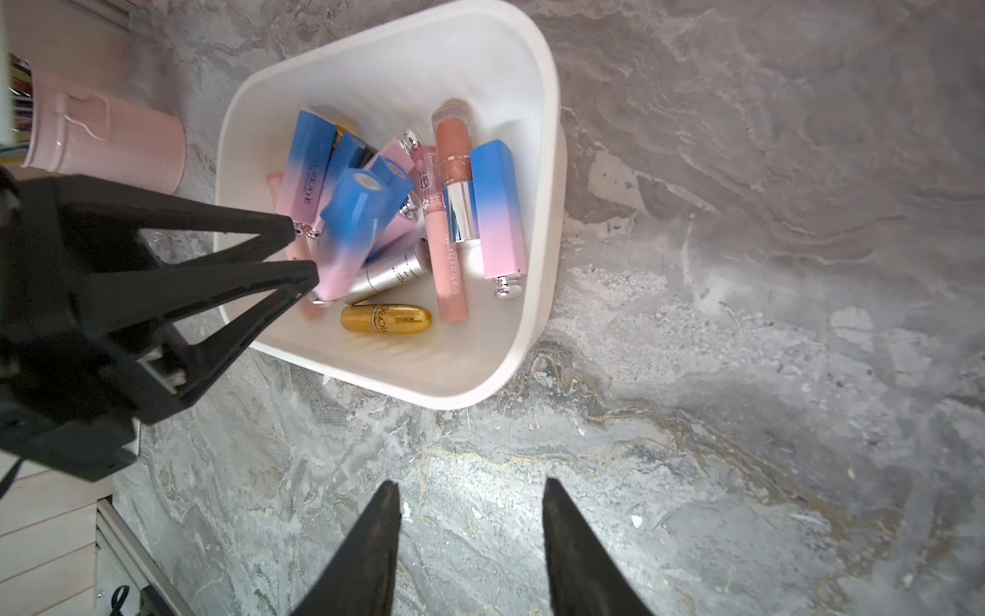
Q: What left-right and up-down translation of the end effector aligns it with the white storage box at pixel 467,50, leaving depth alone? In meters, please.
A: 0.005 m to the left, 0.117 m up.
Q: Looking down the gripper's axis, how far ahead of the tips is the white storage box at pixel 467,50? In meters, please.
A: About 0.147 m.
